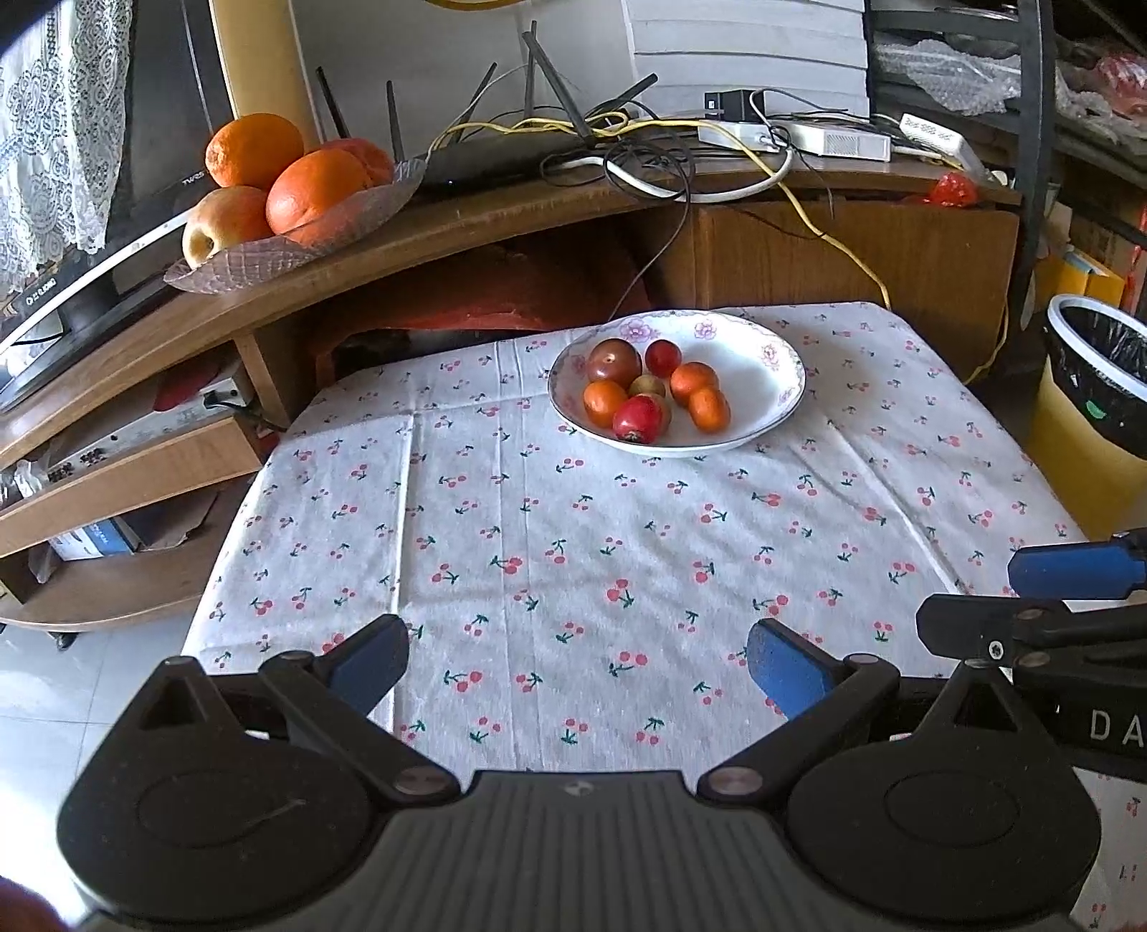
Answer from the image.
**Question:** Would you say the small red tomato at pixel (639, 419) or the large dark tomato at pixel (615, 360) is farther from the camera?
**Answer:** the large dark tomato

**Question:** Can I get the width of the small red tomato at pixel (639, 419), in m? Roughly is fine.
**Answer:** 0.03 metres

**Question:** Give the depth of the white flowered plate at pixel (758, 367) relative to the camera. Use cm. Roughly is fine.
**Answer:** 38 centimetres

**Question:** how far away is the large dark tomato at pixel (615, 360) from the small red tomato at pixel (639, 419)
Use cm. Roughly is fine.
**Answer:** 7 centimetres

